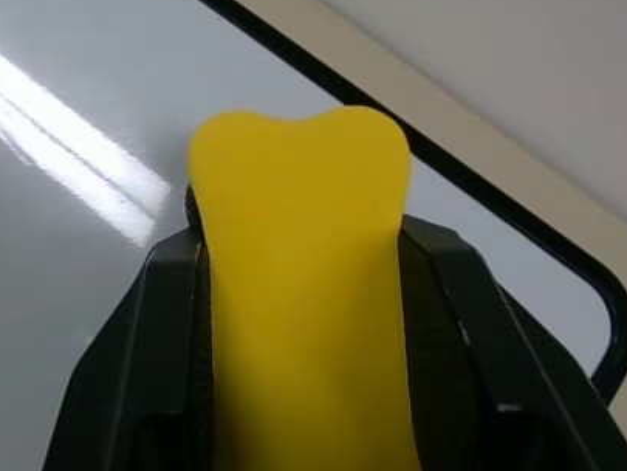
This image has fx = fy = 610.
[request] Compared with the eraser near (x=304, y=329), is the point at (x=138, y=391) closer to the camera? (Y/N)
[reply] Y
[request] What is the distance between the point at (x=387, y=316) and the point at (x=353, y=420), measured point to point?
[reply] 15 millimeters
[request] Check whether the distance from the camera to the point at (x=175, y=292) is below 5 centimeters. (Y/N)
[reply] N
